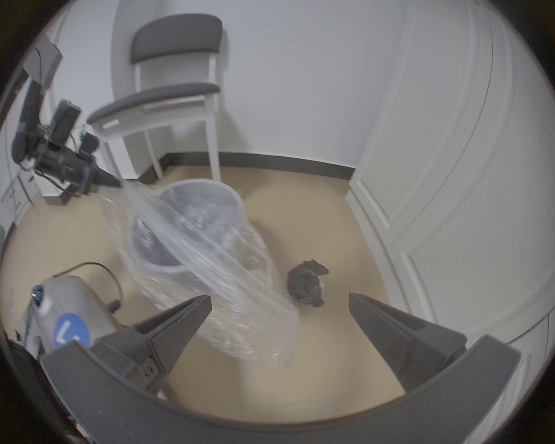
> Q: distance between the surface at (353, 263) and the surface at (183, 196)? A rough figure will do.
58 cm.
> Find the depth of the surface at (351, 349). A rough figure will do.
31 cm.
> What depth does the camera see the surface at (353, 263) at? A rough figure will do.
51 cm.
> If I'm looking through this camera, how far away is the surface at (325, 273)? A rough figure will do.
31 cm.
> For this image, determine the depth of the surface at (183, 196). A rough figure will do.
32 cm.
> distance camera the surface at (388, 228)
A rough figure will do.
45 cm.
> distance camera the surface at (297, 126)
A rough figure will do.
69 cm.
